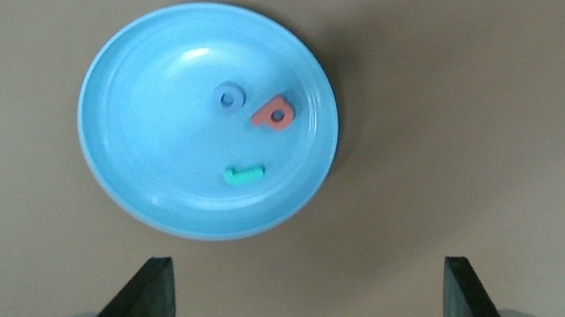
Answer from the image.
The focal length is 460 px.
Input: Does the blue plate at (149,170) sit on the left-hand side of the gripper in this picture? (Y/N)
Output: Y
Input: Does the TCP fall short of the blue plate at (149,170) after 11 cm along its heading? (Y/N)
Output: Y
